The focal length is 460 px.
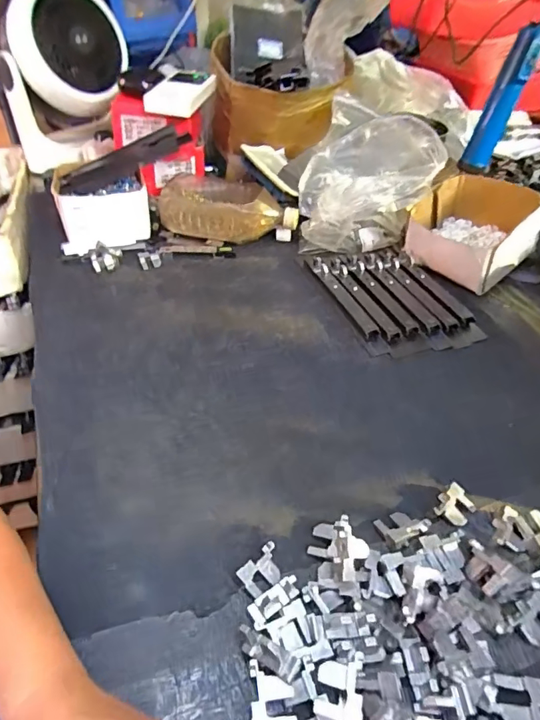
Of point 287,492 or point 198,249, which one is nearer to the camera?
point 287,492

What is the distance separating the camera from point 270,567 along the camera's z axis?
0.33m

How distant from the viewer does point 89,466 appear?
0.39 m

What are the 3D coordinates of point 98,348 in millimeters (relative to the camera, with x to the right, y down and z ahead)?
(-196, -12, 504)

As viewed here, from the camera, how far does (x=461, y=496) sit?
1.281ft

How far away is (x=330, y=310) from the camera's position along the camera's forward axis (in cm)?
59.1

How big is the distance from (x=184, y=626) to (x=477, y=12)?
3.727ft

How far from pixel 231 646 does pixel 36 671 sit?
0.408 ft

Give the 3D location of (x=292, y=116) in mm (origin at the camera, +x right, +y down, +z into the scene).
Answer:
(32, -394, 757)

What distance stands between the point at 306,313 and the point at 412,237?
0.20 m

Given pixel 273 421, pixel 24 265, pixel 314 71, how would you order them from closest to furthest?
pixel 273 421
pixel 24 265
pixel 314 71

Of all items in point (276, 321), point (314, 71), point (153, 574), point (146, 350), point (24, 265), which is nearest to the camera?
point (153, 574)

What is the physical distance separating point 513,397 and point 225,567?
34.7 centimetres

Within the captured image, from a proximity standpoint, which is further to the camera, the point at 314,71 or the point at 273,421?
the point at 314,71

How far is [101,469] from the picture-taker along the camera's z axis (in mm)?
393

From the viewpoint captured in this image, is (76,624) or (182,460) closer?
(76,624)

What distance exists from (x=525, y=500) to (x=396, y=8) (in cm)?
117.3

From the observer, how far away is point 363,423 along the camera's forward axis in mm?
460

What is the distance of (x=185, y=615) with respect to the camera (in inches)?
12.26

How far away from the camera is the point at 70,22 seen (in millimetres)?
773

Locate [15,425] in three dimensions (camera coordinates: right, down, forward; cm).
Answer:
(-46.5, 12.1, 79.4)

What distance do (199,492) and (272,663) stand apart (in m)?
0.14

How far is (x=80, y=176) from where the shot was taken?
0.70 m
